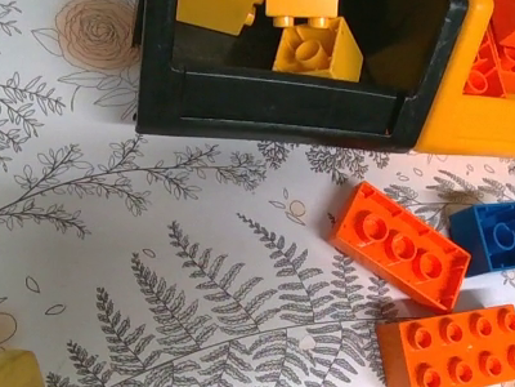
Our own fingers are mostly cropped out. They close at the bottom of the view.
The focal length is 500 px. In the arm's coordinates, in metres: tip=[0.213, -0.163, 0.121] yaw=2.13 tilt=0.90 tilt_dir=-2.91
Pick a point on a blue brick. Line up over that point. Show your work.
Blue brick: at (492, 231)
Where the gripper would land: (182, 379)
Gap right in the picture ≈ 0.137 m
Gap up in the picture ≈ 0.064 m
Picture right, in the arm's axes = (cos(yaw), sin(yaw)) = (cos(2.13), sin(2.13)) = (-0.531, 0.848)
Picture up, in the arm's axes = (-sin(yaw), cos(yaw)) = (-0.848, -0.531)
Move = gap right × picture right + gap up × picture up = 0.137 × (-0.531, 0.848) + 0.064 × (-0.848, -0.531) = (-0.127, 0.082) m
Goal = tip + move = (0.213, -0.163) + (-0.127, 0.082) = (0.086, -0.081) m
Distance to move = √((-0.127)² + 0.082²) = 0.151 m
Lined up already (within 0.02 m)? 0.151 ≥ 0.02, so no
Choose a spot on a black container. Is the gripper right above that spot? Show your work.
Black container: at (209, 83)
Where the gripper would land: (182, 379)
Gap right in the picture ≈ -0.004 m
Gap up in the picture ≈ 0.101 m
Picture right, in the arm's axes = (cos(yaw), sin(yaw)) = (cos(2.13), sin(2.13)) = (-0.531, 0.848)
Picture up, in the arm's axes = (-sin(yaw), cos(yaw)) = (-0.848, -0.531)
Move = gap right × picture right + gap up × picture up = -0.004 × (-0.531, 0.848) + 0.101 × (-0.848, -0.531) = (-0.084, -0.057) m
Goal = tip + move = (0.213, -0.163) + (-0.084, -0.057) = (0.129, -0.220) m
Distance to move = √((-0.084)² + (-0.057)²) = 0.102 m
Lined up (within 0.02 m)? 0.102 ≥ 0.02, so no
